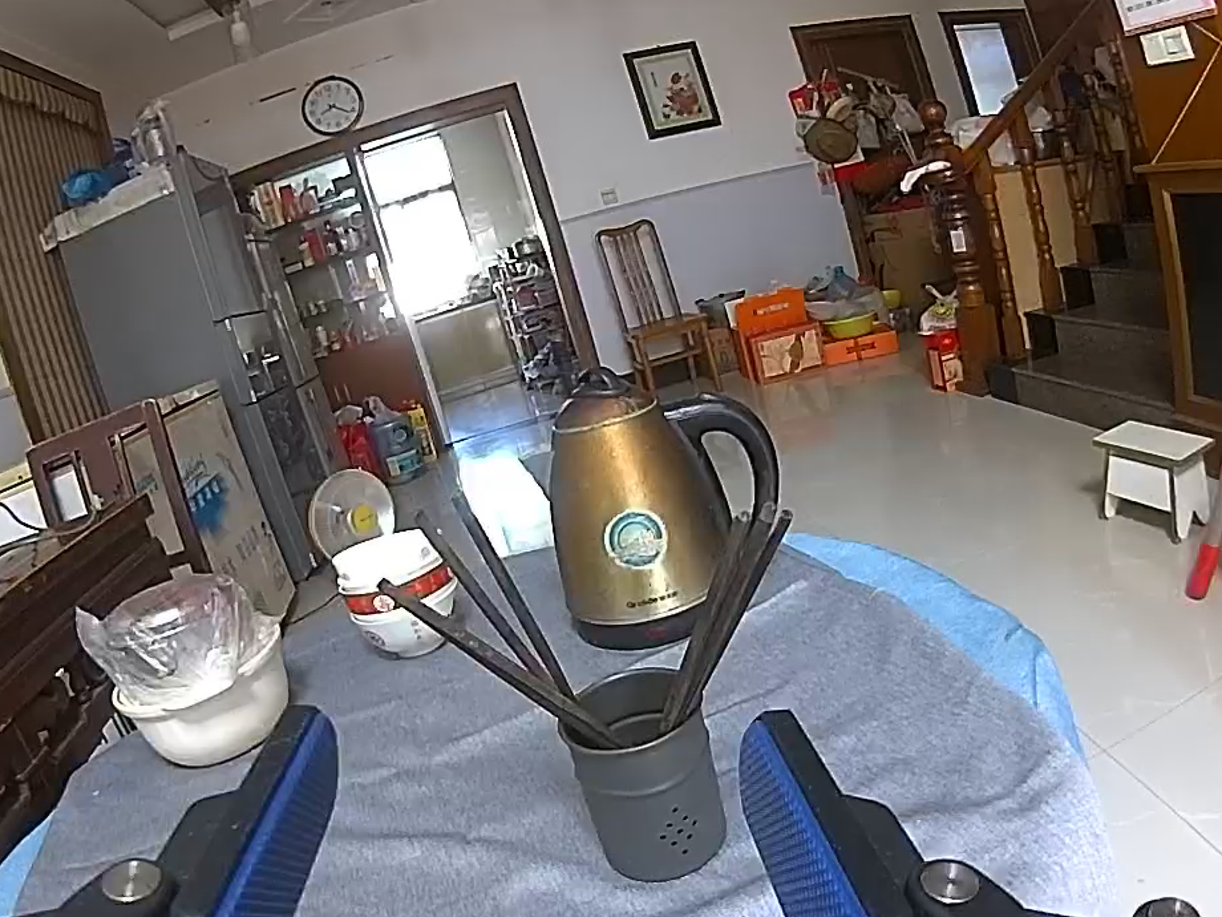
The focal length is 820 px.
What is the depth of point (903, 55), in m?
4.39
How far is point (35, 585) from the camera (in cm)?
80.1
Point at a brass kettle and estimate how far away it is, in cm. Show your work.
Pixel: (638, 492)
Edges: (622, 648), (677, 403)
Size in the image = sqrt((677 - 622)**2 + (648 - 403)**2) = 251 px
Actual size ~ 21.5 cm
Depth = focal length * actual size / size in the image = 820 * 21.5 / 251 = 70.2 cm
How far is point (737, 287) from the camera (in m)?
4.72
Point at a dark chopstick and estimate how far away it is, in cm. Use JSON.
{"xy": [484, 654], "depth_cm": 41.7}
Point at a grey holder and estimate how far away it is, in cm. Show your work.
Pixel: (652, 798)
Edges: (583, 797), (710, 754)
Size in the image = sqrt((710 - 583)**2 + (797 - 754)**2) = 134 px
Actual size ~ 7.2 cm
Depth = focal length * actual size / size in the image = 820 * 7.2 / 134 = 44.1 cm
